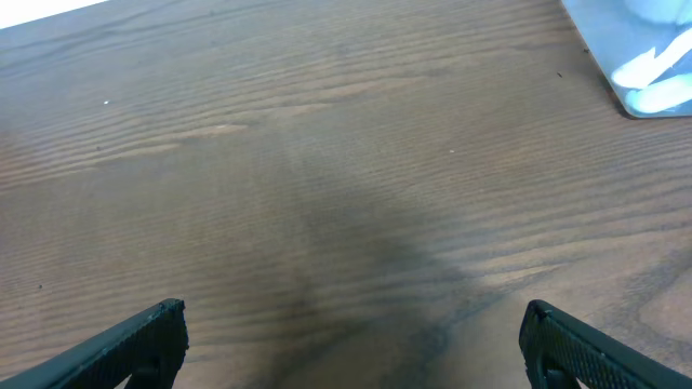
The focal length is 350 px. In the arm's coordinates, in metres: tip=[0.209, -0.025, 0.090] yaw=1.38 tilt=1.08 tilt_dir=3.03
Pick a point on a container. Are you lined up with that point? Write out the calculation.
Container: pixel (649, 65)
Spot straight below the gripper: (375, 377)
Offset right in the image: about 0.203 m
Offset up in the image: about 0.190 m
Image right, in the arm's axes = (cos(yaw), sin(yaw)) = (cos(1.38), sin(1.38)) = (0.190, 0.982)
Image up, in the arm's axes = (-sin(yaw), cos(yaw)) = (-0.982, 0.190)
Move = offset right * image right + offset up * image up = 0.203 * (0.190, 0.982) + 0.190 * (-0.982, 0.190) = (-0.148, 0.235) m
Goal = tip + move = (0.209, -0.025) + (-0.148, 0.235) = (0.061, 0.210) m
Distance to move = sqrt((-0.148)^2 + 0.235^2) = 0.278 m
Lined up (within 0.02 m)? 0.278 >= 0.02, so no
